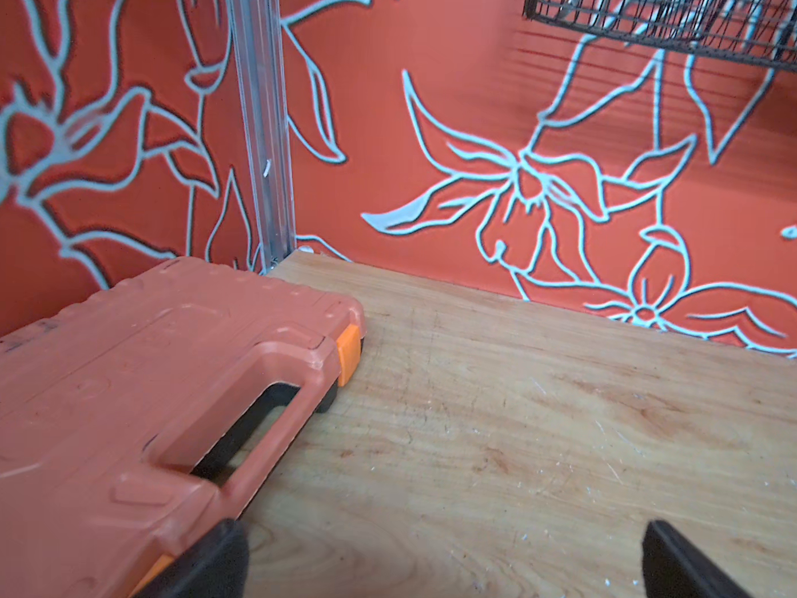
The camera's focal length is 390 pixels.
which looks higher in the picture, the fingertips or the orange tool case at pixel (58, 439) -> The orange tool case at pixel (58, 439).
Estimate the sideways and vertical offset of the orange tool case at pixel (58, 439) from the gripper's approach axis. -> 7.6 inches to the left / 1.8 inches down.
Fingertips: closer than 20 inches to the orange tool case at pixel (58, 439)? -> Yes.
